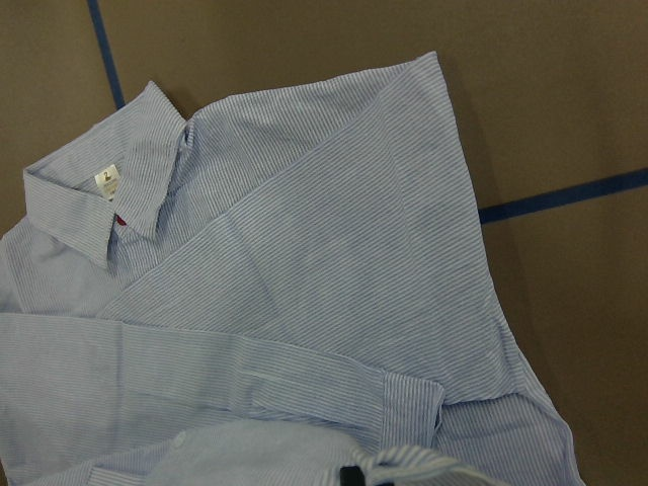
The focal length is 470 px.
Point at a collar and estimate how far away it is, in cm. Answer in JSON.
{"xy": [138, 139], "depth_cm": 38.0}
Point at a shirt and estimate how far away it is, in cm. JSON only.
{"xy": [302, 222], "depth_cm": 33.9}
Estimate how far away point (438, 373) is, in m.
0.317
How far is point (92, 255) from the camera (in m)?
0.412
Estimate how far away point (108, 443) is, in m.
0.429
